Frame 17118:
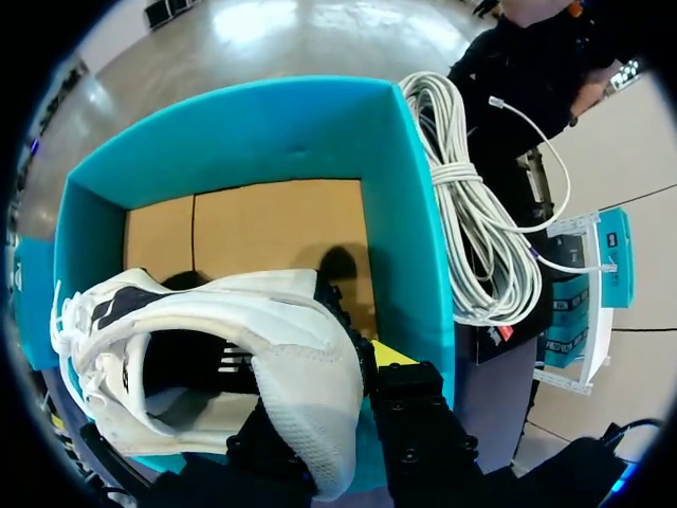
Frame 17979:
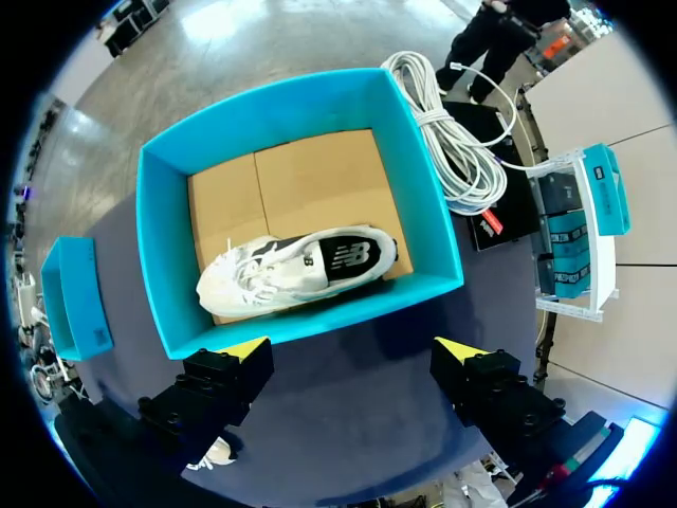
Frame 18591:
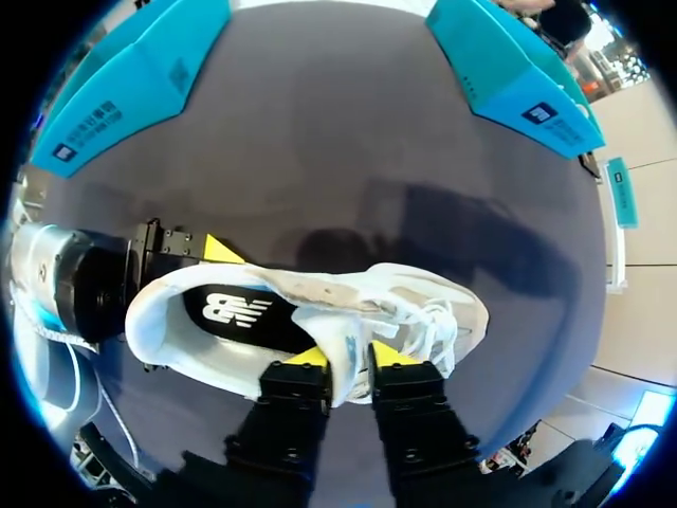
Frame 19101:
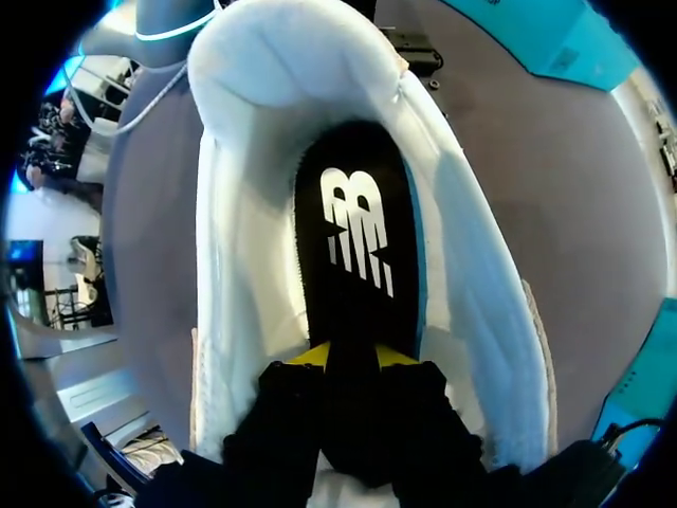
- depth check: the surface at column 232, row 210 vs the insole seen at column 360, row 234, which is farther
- I think the insole seen at column 360, row 234.
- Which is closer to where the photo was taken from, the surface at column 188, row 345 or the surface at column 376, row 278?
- The surface at column 376, row 278, it seems.
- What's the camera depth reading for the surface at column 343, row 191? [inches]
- Around 3.8 in.
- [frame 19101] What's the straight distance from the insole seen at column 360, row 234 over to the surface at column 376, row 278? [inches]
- approx 0.8 in
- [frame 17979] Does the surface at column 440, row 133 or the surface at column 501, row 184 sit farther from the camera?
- It's the surface at column 440, row 133.
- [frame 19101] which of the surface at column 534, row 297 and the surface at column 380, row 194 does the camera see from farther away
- Looks like the surface at column 534, row 297.
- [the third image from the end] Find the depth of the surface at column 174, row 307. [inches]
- 9.0 in, roughly.
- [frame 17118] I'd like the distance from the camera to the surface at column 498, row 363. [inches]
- The camera is 10.8 in from the surface at column 498, row 363.
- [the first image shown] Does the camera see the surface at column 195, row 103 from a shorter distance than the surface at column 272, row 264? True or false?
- true
